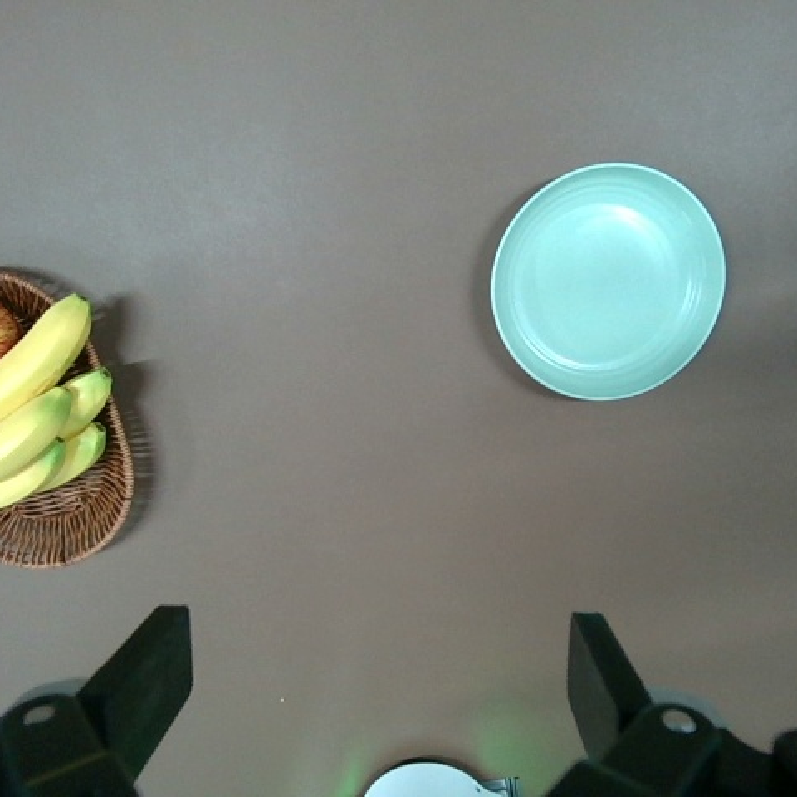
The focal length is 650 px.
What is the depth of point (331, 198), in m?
0.55
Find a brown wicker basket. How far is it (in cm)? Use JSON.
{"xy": [60, 527], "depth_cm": 61.1}
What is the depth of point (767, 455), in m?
0.61
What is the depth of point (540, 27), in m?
0.52
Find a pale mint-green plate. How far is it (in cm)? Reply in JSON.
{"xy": [610, 266], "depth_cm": 56.0}
